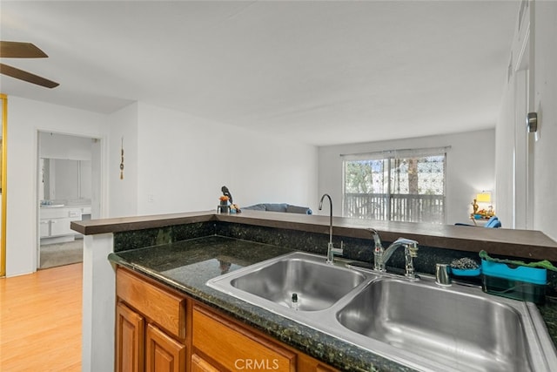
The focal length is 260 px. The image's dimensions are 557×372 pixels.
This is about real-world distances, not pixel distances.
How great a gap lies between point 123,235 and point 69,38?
1.86m

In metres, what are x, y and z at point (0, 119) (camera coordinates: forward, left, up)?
(3.49, 3.73, 0.89)

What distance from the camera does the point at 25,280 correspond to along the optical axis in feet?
11.1

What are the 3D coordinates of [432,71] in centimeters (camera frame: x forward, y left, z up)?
(269, -160, 119)

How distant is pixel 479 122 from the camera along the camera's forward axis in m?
4.69

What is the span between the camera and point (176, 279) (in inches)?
41.5

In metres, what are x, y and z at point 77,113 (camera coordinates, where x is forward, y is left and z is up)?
(4.07, 3.14, 1.13)

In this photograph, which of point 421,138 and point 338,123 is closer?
point 338,123

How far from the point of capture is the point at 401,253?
1174 mm

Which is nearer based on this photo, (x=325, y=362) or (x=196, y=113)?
(x=325, y=362)

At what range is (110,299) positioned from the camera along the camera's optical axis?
1407mm

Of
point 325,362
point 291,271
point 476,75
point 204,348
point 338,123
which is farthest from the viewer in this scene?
point 338,123

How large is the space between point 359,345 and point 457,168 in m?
6.14

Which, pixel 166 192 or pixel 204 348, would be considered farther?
pixel 166 192

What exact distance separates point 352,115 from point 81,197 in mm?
6768

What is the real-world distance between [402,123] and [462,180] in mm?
2052

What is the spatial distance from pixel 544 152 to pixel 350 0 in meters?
1.40

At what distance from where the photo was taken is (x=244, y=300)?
0.86 meters

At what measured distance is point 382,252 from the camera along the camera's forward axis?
3.68 feet

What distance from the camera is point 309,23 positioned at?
76.7 inches

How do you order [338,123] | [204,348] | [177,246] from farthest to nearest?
1. [338,123]
2. [177,246]
3. [204,348]

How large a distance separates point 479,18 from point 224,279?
8.04ft

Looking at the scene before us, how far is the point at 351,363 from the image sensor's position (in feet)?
1.89
